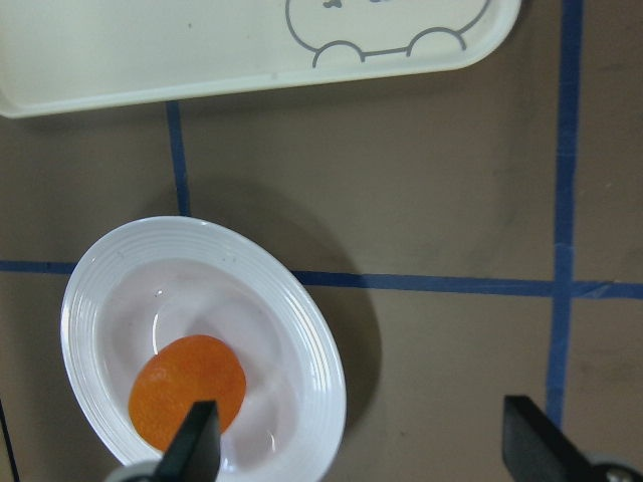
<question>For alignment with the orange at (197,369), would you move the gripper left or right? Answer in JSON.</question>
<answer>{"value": "left"}</answer>
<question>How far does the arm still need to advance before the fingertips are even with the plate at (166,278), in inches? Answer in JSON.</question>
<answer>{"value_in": 6.8}</answer>
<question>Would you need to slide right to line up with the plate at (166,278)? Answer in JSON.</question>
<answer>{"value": false}</answer>
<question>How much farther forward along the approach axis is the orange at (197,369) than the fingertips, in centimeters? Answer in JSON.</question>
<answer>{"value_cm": 13.5}</answer>
